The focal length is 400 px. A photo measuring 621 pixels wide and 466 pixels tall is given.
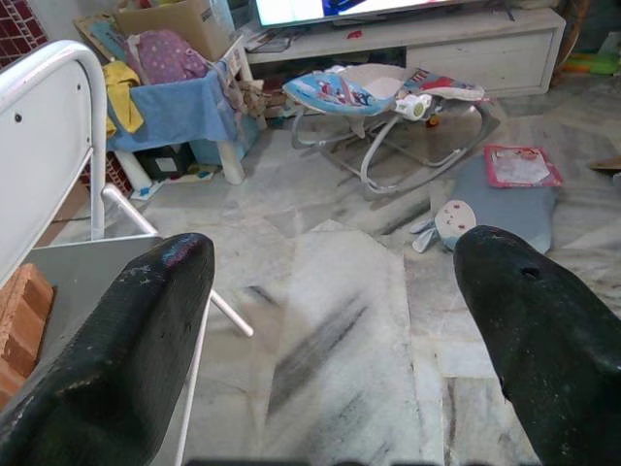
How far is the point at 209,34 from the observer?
1.290 m

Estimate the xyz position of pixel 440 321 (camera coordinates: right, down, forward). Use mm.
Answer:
(298, 209, 927)

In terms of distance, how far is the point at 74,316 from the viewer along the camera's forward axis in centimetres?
58.7

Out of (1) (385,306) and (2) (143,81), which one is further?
(2) (143,81)

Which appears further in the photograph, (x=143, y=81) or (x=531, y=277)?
(x=143, y=81)

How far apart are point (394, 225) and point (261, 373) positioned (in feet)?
1.869

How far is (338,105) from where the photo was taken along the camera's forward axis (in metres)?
1.088

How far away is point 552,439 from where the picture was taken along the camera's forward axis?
0.220ft

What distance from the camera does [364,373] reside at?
86.9cm

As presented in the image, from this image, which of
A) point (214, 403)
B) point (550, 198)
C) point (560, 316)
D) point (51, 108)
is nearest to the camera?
point (560, 316)

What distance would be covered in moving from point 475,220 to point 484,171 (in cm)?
23.1

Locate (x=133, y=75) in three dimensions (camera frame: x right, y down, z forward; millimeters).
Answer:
(-570, -500, 1256)

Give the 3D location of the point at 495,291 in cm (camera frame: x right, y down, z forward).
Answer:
(3.7, 1.2, 8.0)

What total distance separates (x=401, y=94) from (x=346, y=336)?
36.23 inches

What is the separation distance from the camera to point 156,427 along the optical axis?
7.0 centimetres

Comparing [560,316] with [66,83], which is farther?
[66,83]

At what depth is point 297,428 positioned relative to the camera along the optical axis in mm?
809

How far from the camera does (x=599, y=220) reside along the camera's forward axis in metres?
1.075

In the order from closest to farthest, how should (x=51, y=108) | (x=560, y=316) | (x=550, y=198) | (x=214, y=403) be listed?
(x=560, y=316)
(x=51, y=108)
(x=214, y=403)
(x=550, y=198)

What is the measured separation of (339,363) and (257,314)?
258mm

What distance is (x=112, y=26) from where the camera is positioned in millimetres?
1441

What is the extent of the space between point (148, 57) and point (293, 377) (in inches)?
40.73

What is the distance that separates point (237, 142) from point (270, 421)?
3.236 ft
